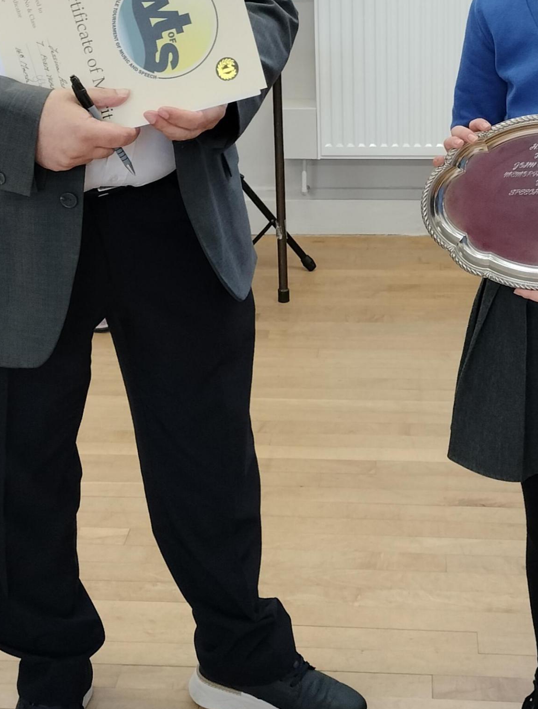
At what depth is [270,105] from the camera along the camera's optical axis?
12.0 feet

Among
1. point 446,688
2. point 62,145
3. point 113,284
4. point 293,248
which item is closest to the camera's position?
point 62,145

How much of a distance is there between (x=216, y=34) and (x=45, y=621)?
2.90 ft

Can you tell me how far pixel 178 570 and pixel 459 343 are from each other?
1564 mm

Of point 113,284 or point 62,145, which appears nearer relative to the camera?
point 62,145

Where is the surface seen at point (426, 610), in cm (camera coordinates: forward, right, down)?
(202, 27, 44)

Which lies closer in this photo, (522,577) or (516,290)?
(516,290)

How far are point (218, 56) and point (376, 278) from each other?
7.57 ft

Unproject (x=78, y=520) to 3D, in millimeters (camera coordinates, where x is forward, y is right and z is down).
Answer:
(2300, -374, 322)

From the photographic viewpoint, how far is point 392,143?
12.1 feet

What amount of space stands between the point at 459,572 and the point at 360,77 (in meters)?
1.99

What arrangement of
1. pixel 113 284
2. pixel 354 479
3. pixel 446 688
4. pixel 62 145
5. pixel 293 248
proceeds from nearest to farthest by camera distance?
1. pixel 62 145
2. pixel 113 284
3. pixel 446 688
4. pixel 354 479
5. pixel 293 248

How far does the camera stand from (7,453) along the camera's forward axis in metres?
1.53

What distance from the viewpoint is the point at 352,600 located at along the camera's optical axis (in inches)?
81.1

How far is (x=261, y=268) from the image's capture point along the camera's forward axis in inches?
145

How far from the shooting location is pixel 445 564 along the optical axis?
7.01ft

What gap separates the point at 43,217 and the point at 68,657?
0.70 meters

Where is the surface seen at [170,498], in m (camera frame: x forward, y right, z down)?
(1.65, -0.14, 0.20)

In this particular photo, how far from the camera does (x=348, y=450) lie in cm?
255

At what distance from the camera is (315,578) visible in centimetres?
212

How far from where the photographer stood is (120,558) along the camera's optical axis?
2.21 metres

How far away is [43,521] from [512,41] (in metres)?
0.90

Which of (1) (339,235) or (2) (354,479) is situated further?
(1) (339,235)
